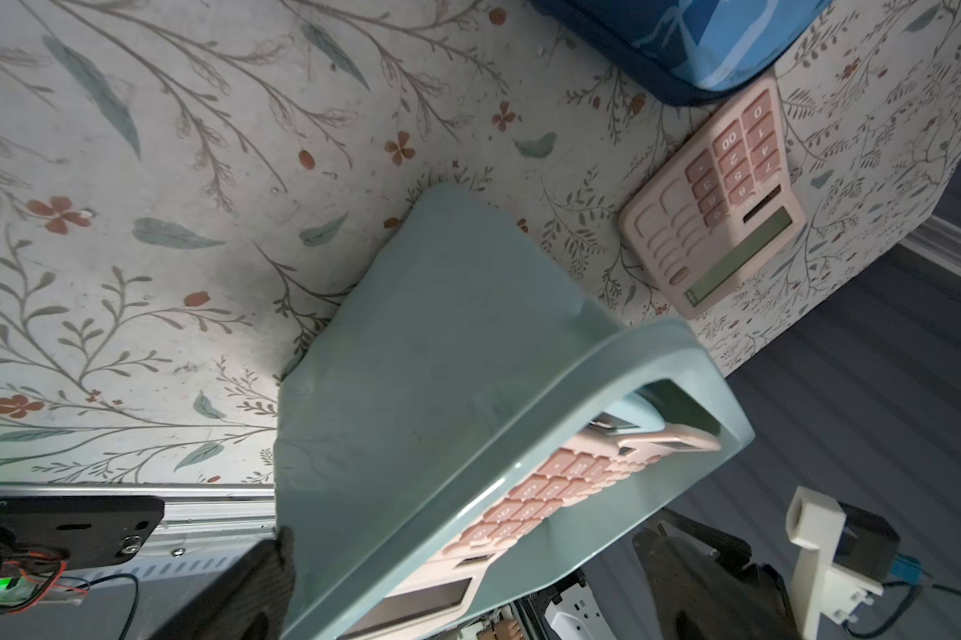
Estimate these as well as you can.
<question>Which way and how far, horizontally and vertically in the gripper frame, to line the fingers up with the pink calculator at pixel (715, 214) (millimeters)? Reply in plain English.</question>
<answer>To line the gripper up with the pink calculator at pixel (715, 214) in its own frame, it should move 188 mm right and 37 mm up.</answer>
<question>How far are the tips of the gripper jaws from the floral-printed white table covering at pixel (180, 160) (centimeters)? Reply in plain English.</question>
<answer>The distance separating the floral-printed white table covering at pixel (180, 160) from the fingertips is 16.7 cm.</answer>
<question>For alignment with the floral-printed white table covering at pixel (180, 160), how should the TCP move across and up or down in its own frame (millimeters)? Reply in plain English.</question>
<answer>To center the floral-printed white table covering at pixel (180, 160) on the tool axis, the gripper moves 110 mm left and 80 mm up.</answer>
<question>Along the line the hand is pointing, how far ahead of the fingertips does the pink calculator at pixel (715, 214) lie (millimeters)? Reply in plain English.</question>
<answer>Along where the gripper points, the separation between its tips and the pink calculator at pixel (715, 214) is 236 mm.</answer>
